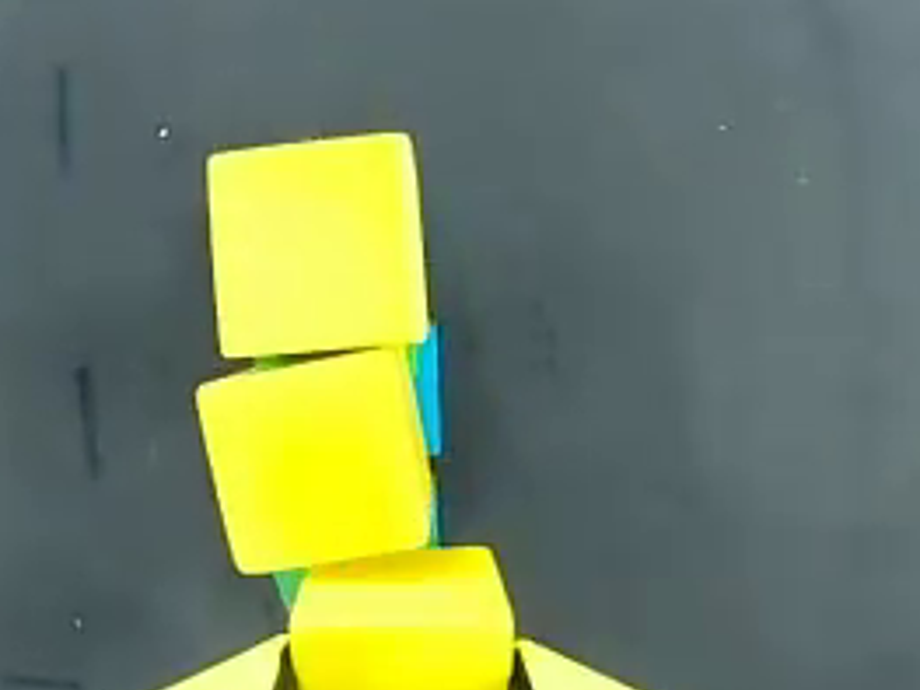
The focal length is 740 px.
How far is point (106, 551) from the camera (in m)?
0.202
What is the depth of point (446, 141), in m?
0.188
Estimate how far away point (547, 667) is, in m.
0.095
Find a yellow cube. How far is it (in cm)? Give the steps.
Position in the image: (316, 222)
Opposite edges: (308, 140), (325, 349)
Size in the image = √((325 - 308)² + (349 - 140)²) = 210 px
Actual size ≈ 3.0 cm
Depth = focal length × actual size / size in the image = 740 × 3.0 / 210 = 10.6 cm
